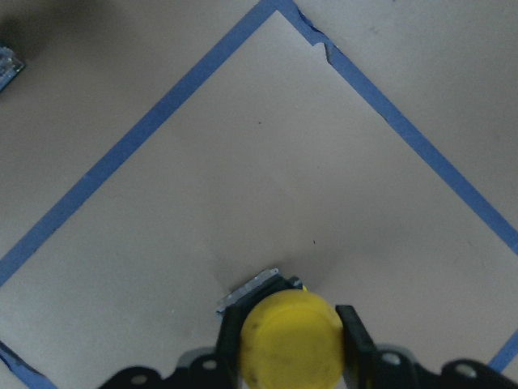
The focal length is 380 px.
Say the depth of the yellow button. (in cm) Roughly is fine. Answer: roughly 13 centimetres
